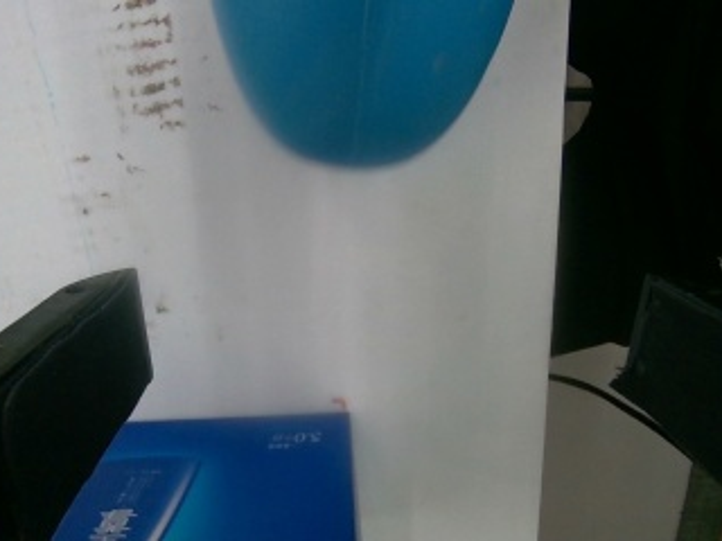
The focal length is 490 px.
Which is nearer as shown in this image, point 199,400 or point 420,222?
point 420,222

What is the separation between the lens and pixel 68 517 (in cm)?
25.0

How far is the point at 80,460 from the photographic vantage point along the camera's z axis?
73 millimetres

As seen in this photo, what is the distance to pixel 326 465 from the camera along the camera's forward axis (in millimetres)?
289

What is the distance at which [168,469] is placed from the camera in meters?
0.29

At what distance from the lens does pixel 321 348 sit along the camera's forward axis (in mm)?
329

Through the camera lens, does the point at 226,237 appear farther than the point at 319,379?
No

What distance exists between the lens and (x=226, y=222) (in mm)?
301

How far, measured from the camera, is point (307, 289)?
1.038 feet

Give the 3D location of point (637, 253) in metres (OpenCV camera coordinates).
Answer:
(0.239, -0.015, 0.436)

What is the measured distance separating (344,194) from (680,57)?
283mm

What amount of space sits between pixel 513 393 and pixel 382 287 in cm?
12.2

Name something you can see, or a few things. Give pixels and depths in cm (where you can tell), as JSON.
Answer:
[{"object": "blue bottle", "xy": [366, 80]}, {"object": "blue box", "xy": [219, 479], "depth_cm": 27.9}]

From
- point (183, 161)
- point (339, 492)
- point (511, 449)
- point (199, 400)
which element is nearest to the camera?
point (339, 492)

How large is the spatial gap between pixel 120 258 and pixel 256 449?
0.15 metres

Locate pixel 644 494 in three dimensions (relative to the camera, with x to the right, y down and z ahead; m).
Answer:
(0.682, 0.543, 1.209)

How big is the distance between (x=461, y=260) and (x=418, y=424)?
4.84 inches

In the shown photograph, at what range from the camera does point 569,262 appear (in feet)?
1.48
